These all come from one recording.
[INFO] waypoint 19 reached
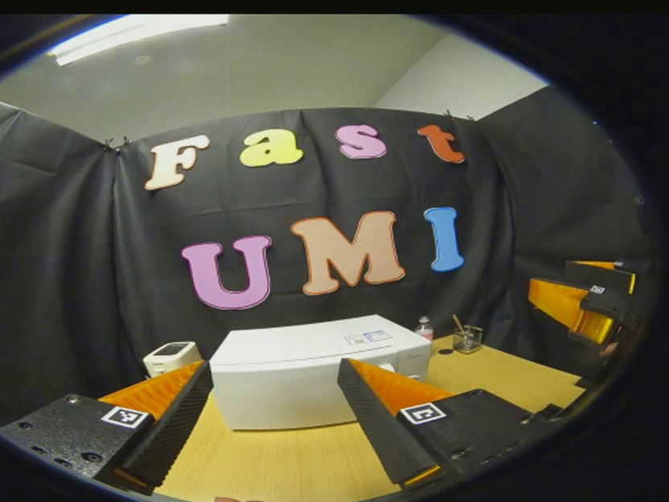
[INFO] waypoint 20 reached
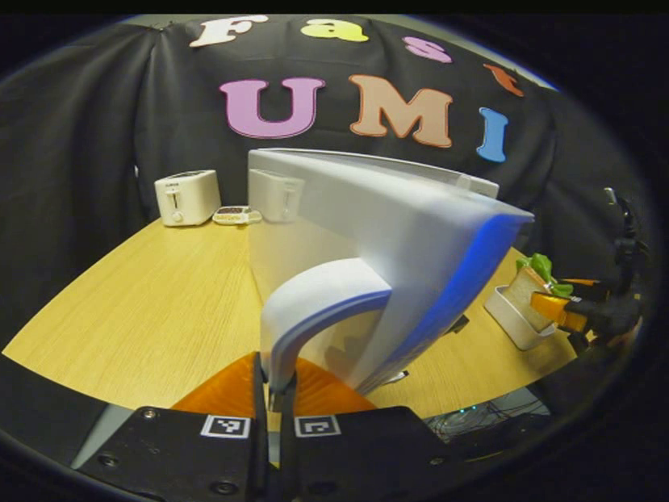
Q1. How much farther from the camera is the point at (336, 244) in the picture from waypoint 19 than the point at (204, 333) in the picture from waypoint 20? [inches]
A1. 21.0 inches

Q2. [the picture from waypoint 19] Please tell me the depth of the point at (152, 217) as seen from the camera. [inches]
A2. 28.1 inches

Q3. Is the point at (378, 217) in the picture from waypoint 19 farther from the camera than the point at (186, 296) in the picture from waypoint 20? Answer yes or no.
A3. Yes

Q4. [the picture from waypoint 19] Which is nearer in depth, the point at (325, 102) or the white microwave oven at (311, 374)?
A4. The white microwave oven at (311, 374)

